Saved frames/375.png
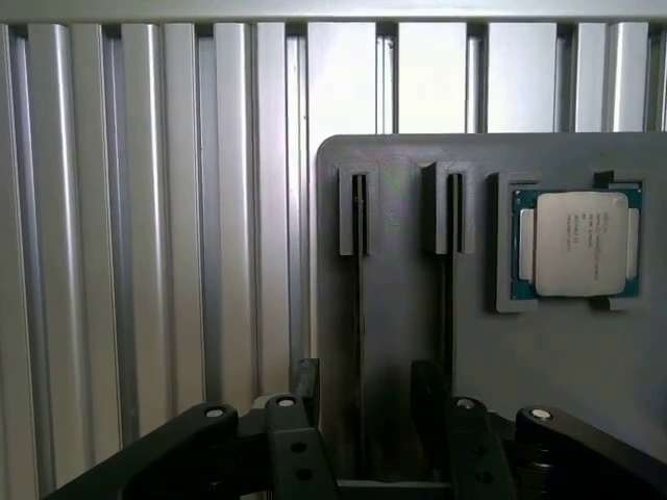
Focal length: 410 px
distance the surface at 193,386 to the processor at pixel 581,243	18 cm
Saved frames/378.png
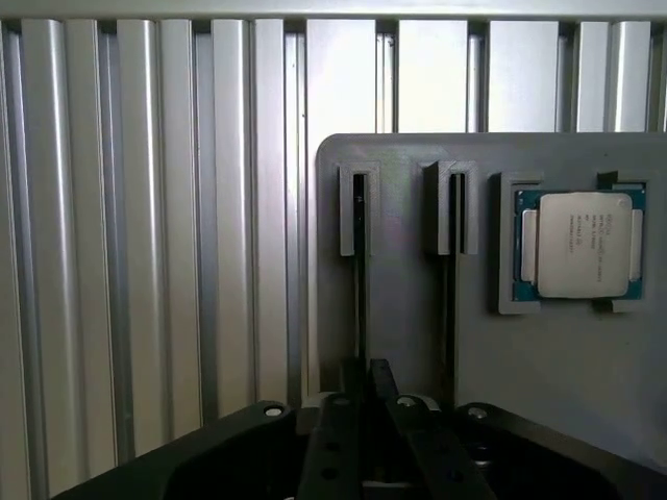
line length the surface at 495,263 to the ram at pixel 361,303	6 cm
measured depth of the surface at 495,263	17 cm
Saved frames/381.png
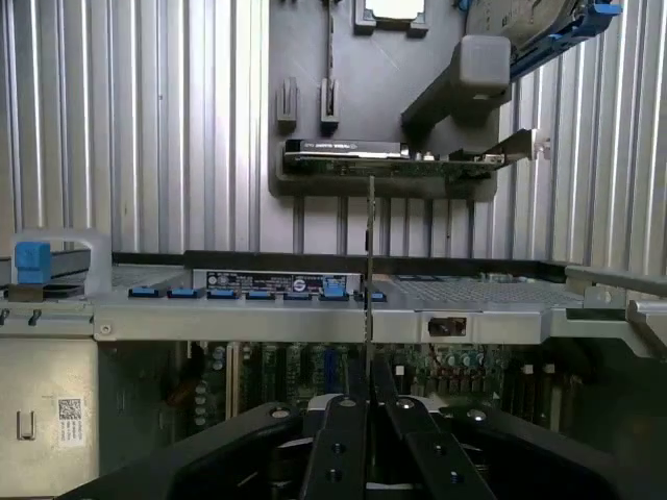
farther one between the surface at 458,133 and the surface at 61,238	the surface at 458,133
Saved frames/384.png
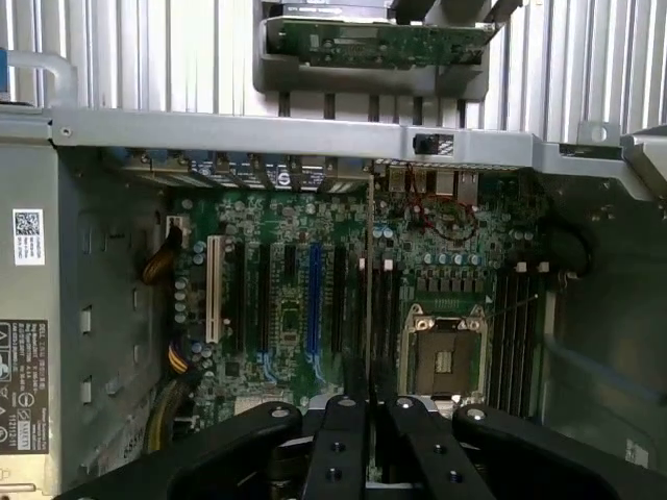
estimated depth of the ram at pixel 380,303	35 cm
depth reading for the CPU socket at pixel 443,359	36 cm
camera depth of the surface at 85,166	21 cm
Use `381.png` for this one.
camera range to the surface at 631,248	40 cm
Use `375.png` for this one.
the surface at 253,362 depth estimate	19 cm
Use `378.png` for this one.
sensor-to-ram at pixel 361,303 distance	17 cm
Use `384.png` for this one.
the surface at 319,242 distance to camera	35 cm
